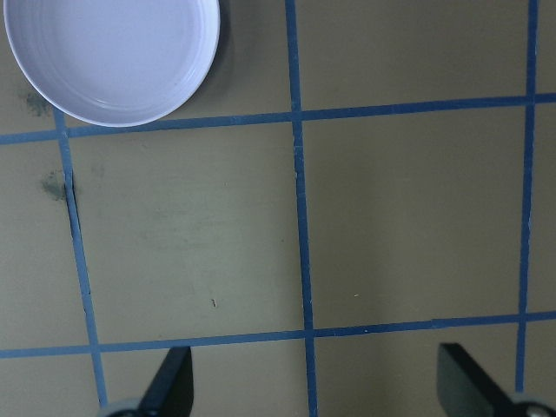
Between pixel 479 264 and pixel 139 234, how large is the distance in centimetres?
37.1

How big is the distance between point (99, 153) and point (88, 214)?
2.61 inches

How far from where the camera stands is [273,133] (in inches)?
16.32

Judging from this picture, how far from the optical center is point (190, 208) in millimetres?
427

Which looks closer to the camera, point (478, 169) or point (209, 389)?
point (478, 169)

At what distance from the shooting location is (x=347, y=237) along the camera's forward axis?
1.425 ft

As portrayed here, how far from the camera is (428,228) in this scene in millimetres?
434

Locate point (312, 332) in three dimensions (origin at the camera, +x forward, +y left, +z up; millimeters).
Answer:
(452, -33, -142)

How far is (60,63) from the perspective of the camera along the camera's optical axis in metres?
0.393

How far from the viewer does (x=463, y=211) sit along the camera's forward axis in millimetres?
431

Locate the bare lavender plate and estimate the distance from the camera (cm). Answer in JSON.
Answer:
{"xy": [113, 56], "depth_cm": 39.6}

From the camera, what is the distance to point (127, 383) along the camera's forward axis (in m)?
0.461

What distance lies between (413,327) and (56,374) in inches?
16.18

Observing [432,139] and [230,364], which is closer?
[432,139]

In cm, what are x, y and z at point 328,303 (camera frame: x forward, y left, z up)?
(44.7, -5.1, -10.9)

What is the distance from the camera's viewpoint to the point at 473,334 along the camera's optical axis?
0.456 m

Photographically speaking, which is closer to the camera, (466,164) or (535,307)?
(466,164)

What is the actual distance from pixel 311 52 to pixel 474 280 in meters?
0.302
